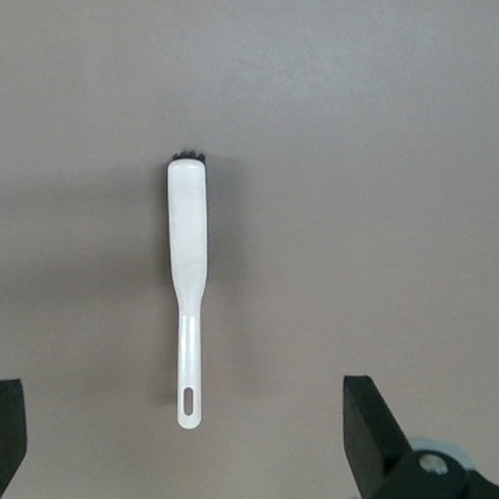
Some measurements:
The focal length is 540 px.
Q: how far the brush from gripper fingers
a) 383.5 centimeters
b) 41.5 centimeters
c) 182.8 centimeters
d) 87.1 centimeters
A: b
